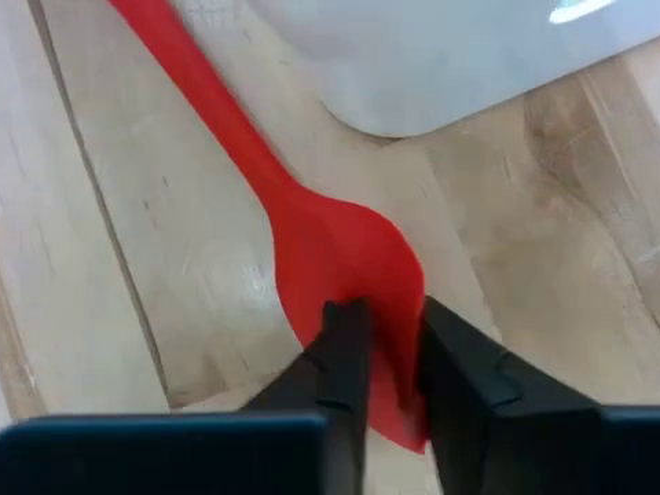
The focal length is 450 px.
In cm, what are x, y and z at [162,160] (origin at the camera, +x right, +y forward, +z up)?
(-3.2, 8.7, 1.7)

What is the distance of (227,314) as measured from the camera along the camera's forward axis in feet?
0.285

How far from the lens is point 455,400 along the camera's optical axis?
0.243ft

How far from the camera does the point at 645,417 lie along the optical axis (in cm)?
3.5

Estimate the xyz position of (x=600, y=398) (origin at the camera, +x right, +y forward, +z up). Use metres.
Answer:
(0.052, 0.082, -0.029)

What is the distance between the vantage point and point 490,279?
85mm

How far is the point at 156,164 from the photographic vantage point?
0.287 ft

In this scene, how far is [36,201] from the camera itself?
0.303ft

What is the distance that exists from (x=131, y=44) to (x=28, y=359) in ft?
0.220

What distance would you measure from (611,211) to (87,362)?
4.20 inches

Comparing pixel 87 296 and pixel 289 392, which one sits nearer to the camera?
pixel 289 392

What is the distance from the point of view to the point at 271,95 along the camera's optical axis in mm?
84

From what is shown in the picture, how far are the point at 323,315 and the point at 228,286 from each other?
0.020 metres

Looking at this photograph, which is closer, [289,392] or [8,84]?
[289,392]

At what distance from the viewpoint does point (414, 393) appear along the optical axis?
0.082m

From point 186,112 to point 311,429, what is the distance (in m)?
0.070

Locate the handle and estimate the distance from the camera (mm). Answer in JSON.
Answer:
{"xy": [228, 116], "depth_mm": 84}
